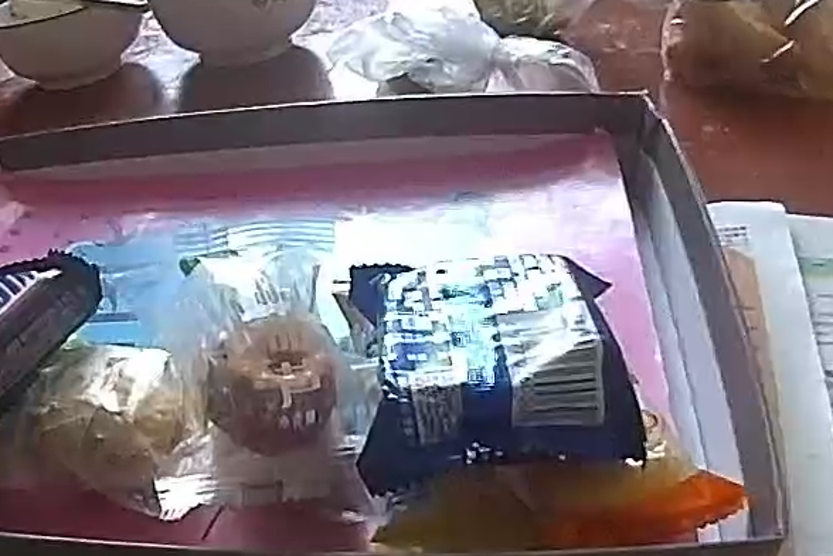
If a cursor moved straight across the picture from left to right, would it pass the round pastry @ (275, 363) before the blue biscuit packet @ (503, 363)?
Yes
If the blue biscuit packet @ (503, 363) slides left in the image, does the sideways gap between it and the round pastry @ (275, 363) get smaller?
Yes
